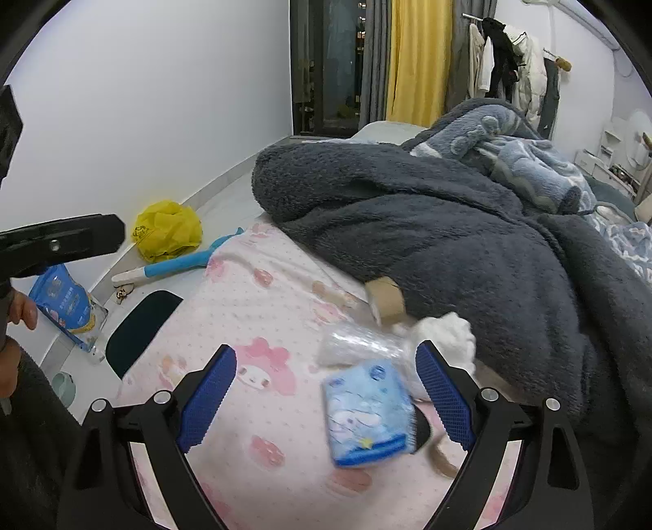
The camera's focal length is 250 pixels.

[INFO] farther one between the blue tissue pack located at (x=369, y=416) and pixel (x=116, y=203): pixel (x=116, y=203)
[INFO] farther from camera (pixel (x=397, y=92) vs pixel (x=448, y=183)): pixel (x=397, y=92)
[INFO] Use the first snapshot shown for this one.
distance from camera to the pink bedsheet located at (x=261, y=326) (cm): 22.8
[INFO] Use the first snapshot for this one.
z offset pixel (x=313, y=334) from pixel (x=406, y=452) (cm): 9.8
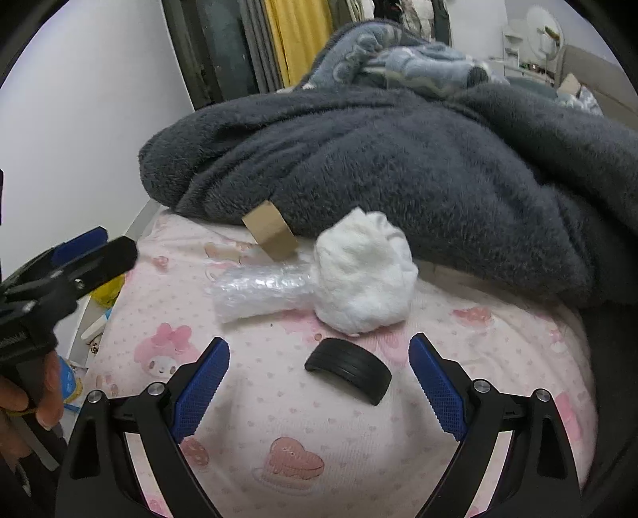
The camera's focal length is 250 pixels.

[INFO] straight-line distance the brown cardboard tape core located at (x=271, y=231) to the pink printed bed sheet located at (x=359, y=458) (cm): 14.0
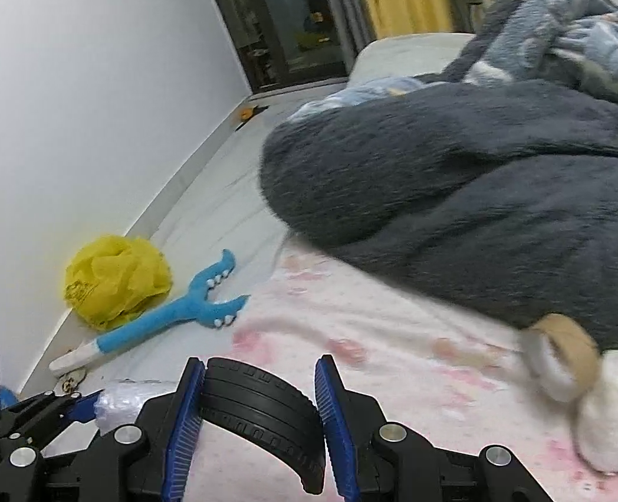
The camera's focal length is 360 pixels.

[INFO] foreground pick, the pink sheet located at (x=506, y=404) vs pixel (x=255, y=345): pink sheet located at (x=506, y=404)
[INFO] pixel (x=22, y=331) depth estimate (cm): 77.1
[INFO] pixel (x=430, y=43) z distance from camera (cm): 86.3
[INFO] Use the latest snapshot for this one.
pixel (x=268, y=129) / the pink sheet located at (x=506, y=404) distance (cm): 185.1
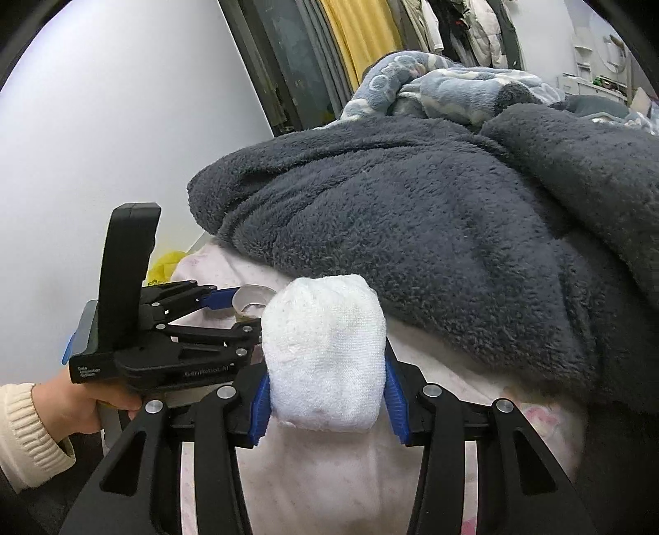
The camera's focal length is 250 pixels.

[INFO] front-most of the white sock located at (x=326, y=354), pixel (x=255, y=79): white sock located at (x=326, y=354)
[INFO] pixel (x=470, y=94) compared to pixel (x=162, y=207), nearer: pixel (x=470, y=94)
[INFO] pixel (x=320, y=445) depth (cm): 12.8
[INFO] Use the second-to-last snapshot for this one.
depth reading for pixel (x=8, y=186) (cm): 74.7
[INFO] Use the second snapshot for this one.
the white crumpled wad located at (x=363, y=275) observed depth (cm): 13.9
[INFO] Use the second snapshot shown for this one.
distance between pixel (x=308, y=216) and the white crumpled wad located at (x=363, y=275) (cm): 7.1
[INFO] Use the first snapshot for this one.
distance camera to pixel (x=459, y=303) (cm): 19.8
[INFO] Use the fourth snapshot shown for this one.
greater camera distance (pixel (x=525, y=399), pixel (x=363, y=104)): pixel (x=363, y=104)
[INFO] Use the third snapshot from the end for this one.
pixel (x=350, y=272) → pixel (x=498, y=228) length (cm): 10.0
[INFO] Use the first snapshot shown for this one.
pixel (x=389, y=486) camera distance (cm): 12.9
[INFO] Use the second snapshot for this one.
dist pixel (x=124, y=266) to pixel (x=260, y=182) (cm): 13.5
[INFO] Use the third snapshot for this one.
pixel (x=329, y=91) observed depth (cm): 197.2
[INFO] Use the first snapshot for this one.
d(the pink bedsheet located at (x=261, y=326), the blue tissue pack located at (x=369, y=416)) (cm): 12.7
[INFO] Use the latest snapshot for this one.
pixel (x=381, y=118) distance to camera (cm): 33.6
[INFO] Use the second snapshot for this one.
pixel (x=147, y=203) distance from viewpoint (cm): 121.9
